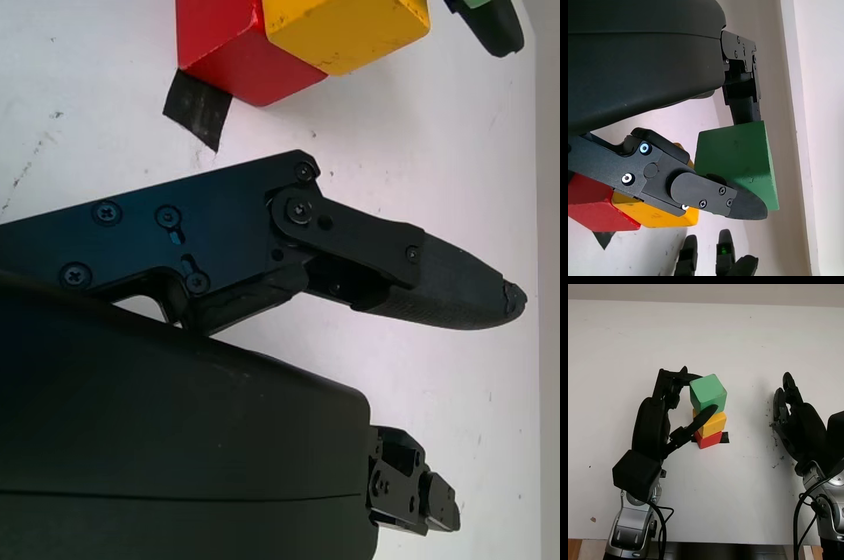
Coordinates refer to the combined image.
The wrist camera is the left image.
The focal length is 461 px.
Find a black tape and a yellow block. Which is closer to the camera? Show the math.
Black tape: at (194, 108), depth ≈ 20.0 cm
Yellow block: at (344, 30), depth ≈ 17.0 cm
Compare the depths: 17.0 < 20.0
Closer: yellow block
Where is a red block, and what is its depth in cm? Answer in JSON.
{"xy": [221, 47], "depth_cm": 17.9}
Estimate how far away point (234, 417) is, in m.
0.070
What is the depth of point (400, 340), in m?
0.328
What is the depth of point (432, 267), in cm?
10.0
